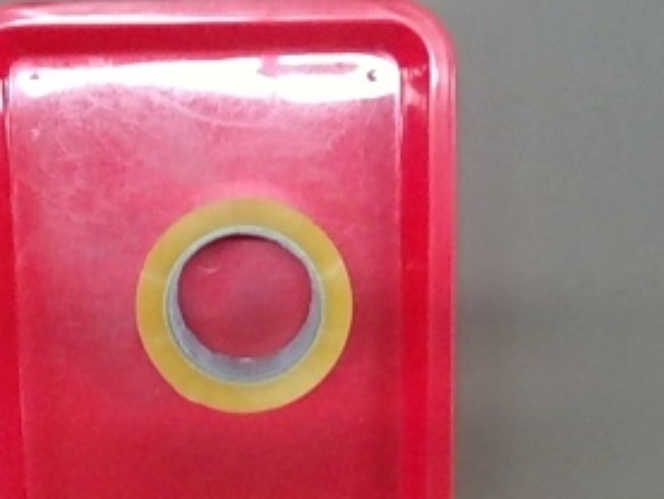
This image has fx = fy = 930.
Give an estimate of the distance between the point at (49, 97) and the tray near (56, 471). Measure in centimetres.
Just about 21 centimeters.
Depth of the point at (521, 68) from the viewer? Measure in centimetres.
Roughly 53 centimeters.
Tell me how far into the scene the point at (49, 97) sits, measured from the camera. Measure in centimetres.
Looks like 50 centimeters.
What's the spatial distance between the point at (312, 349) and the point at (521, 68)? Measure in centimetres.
About 20 centimeters, straight-line.
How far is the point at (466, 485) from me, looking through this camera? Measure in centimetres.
Roughly 55 centimeters.
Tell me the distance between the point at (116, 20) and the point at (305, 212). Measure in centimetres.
About 15 centimeters apart.
